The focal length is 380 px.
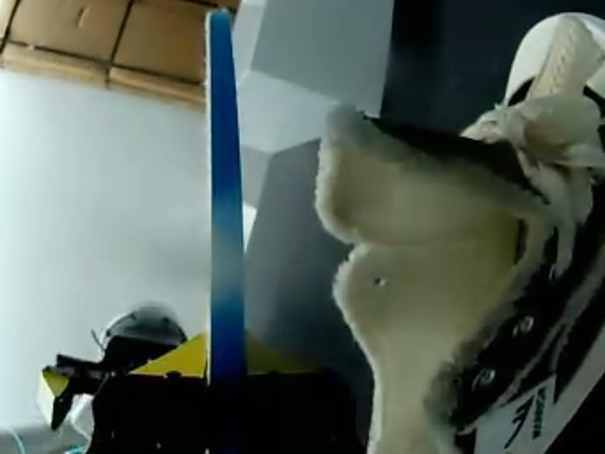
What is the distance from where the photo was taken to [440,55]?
28.4 centimetres

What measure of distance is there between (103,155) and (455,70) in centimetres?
139.7

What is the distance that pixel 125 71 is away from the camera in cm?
120.1

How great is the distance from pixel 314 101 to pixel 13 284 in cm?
153.6

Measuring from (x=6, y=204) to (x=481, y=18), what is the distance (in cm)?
165.3

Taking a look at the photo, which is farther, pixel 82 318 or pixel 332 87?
pixel 82 318

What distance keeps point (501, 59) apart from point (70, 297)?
1613mm

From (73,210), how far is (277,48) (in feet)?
4.342

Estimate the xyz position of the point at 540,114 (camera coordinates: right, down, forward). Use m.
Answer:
(0.075, -0.032, 0.095)

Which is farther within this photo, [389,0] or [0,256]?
[0,256]

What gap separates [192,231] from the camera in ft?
4.861

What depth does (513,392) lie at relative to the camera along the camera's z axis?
0.101m

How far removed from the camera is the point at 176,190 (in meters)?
1.435

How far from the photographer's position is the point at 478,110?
23.7 cm

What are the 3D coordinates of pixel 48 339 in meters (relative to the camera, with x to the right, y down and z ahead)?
(-1.067, 0.517, 1.303)

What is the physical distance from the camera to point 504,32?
0.696 feet

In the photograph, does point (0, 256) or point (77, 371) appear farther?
point (0, 256)

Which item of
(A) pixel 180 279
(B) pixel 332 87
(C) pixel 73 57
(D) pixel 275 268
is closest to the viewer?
(B) pixel 332 87

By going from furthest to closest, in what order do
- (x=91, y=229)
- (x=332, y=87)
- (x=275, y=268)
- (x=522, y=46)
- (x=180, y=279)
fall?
(x=180, y=279) > (x=91, y=229) > (x=275, y=268) > (x=332, y=87) > (x=522, y=46)

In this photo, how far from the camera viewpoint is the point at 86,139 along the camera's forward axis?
1.282 m

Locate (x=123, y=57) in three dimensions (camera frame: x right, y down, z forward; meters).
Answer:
(-0.653, -0.641, 1.190)

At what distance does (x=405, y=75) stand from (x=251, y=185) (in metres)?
1.247

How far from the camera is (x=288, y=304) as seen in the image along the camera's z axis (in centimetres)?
47.6
